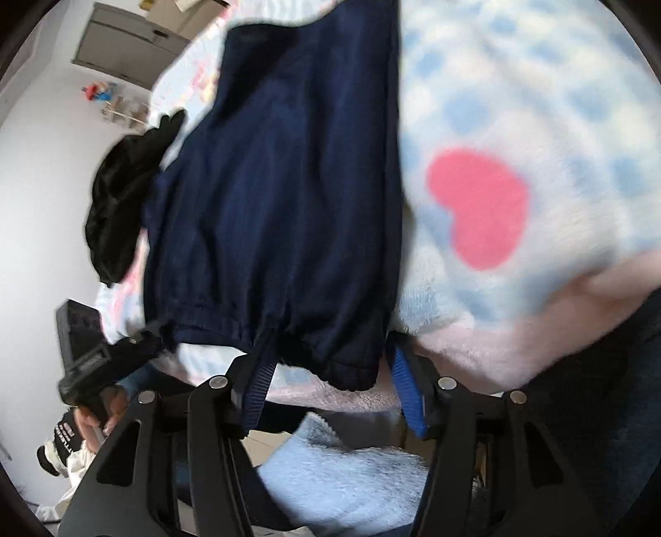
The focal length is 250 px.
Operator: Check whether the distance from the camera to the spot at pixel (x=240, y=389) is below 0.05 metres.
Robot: no
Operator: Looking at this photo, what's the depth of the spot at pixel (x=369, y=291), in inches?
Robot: about 3.7 inches
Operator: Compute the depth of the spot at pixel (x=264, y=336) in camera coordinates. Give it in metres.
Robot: about 0.111 metres
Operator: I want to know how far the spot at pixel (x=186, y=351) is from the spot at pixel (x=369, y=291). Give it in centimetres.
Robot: about 18.4 centimetres
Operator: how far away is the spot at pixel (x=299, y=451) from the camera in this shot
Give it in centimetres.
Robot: about 21.2 centimetres
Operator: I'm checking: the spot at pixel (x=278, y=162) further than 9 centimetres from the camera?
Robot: yes
